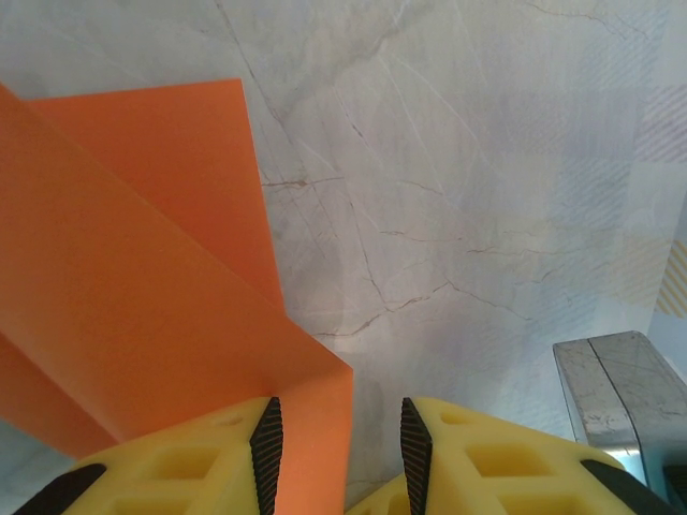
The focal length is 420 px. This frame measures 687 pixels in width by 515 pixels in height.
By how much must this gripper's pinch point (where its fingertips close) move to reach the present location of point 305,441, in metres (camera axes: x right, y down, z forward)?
(-0.010, 0.016, 0.025)

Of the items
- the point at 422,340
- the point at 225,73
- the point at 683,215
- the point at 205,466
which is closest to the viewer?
the point at 205,466

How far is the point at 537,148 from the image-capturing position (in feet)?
0.626

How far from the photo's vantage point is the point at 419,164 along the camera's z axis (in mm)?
139

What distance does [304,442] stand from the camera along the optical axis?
0.118 meters

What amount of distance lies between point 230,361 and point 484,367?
148mm

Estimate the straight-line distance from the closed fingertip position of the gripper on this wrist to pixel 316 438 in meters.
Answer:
0.033

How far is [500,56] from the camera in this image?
0.156 meters

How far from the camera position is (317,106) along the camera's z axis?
0.352 ft

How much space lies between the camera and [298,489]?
4.86 inches

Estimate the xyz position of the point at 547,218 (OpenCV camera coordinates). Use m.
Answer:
(0.108, -0.021, 0.215)

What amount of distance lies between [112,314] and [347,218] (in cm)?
6.6

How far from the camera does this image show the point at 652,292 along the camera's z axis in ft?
1.386

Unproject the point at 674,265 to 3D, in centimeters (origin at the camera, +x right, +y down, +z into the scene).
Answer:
(39.9, 0.8, 49.3)

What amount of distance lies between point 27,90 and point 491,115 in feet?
0.477

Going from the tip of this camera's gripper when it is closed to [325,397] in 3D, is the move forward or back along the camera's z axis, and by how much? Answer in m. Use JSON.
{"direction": "forward", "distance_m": 0.026}

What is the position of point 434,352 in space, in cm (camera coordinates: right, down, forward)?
(3.9, 3.8, 17.1)

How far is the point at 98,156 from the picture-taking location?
7.7cm

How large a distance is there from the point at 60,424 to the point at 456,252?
0.136 meters

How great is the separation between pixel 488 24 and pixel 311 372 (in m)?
0.133

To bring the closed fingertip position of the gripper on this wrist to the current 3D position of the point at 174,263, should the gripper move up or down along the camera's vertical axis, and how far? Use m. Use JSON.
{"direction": "up", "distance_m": 0.034}

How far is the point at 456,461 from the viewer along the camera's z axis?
6.2 cm

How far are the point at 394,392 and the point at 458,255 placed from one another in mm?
59

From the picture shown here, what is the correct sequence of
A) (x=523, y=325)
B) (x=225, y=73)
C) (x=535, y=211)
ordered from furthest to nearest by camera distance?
(x=523, y=325) > (x=535, y=211) > (x=225, y=73)

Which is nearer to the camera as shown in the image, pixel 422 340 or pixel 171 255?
pixel 171 255

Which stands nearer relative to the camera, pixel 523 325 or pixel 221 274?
pixel 221 274

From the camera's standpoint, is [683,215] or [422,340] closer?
[422,340]
